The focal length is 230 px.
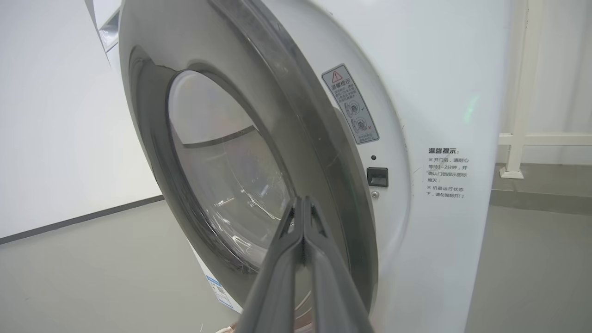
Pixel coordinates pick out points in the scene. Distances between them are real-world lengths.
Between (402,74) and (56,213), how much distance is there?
7.802 ft

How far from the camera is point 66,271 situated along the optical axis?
108.1 cm

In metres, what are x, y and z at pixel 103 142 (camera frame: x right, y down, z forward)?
(-1.373, -0.289, 1.621)

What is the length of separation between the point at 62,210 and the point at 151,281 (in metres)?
1.408

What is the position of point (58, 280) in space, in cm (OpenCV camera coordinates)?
(-110.7, 46.2, 102.2)

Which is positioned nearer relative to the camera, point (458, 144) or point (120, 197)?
point (458, 144)

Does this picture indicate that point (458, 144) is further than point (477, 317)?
No

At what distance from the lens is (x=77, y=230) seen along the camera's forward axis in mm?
1598

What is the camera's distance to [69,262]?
1.168 m

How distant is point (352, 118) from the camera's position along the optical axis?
238 millimetres

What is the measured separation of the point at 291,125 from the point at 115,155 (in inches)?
80.59

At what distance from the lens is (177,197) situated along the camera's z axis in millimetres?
432

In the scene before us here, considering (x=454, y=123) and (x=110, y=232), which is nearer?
(x=454, y=123)

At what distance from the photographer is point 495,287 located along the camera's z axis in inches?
22.34

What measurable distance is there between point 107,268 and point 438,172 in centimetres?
137.3

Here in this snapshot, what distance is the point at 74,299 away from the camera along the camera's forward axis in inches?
34.37

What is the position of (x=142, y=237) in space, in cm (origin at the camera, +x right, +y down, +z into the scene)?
(-84.5, 30.7, 125.8)

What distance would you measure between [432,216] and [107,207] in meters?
2.238

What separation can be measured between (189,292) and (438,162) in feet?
2.853

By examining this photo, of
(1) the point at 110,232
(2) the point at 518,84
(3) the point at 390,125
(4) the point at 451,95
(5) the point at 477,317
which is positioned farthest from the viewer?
(1) the point at 110,232

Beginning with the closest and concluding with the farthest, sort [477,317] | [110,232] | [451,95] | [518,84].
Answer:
[451,95] → [477,317] → [518,84] → [110,232]

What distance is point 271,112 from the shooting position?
0.166 m

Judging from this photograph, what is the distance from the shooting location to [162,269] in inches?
37.35
